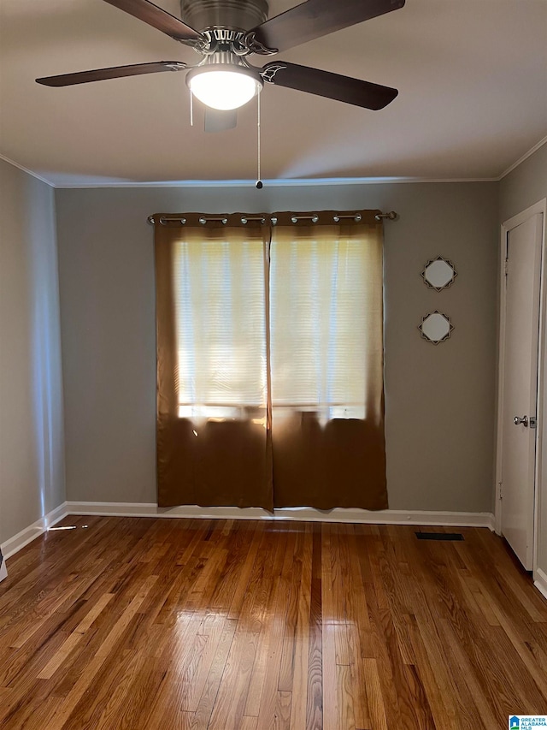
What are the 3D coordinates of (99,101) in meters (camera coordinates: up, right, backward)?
(1.21, -0.80, -2.58)

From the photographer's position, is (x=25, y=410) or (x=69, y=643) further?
(x=25, y=410)

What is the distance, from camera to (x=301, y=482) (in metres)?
4.27

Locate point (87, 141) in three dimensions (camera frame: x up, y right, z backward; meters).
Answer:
(1.27, -1.06, -3.19)

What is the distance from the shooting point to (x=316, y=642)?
2.70 metres

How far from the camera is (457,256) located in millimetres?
4109

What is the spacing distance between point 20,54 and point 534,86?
210 centimetres

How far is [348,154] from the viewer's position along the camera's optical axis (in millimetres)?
3469

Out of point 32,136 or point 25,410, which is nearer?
point 32,136

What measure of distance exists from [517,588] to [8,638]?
273cm

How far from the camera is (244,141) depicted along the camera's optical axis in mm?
3174

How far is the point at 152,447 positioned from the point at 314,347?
1498 mm

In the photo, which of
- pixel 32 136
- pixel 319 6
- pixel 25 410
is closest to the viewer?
pixel 319 6

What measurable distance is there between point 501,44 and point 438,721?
8.34 feet

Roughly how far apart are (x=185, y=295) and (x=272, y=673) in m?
2.66

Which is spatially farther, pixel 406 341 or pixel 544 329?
pixel 406 341

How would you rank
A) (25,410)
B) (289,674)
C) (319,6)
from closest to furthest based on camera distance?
1. (319,6)
2. (289,674)
3. (25,410)

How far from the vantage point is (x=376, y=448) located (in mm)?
4203

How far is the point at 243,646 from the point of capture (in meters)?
2.67

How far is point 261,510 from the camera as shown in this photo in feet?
14.3

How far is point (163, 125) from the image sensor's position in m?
2.91

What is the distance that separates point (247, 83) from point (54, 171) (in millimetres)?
2711

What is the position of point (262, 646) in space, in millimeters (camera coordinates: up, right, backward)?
(-1338, -51, -2670)
